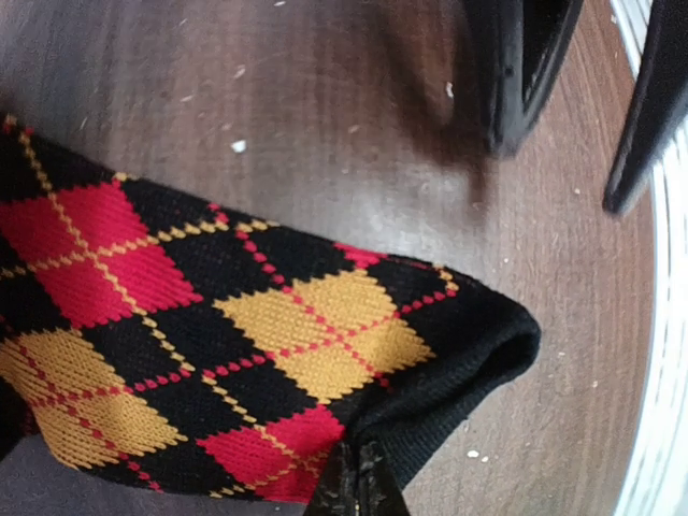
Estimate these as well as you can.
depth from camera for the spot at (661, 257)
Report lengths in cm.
14.8 centimetres
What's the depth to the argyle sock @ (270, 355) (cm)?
8.7 centimetres
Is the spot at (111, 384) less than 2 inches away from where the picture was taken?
no
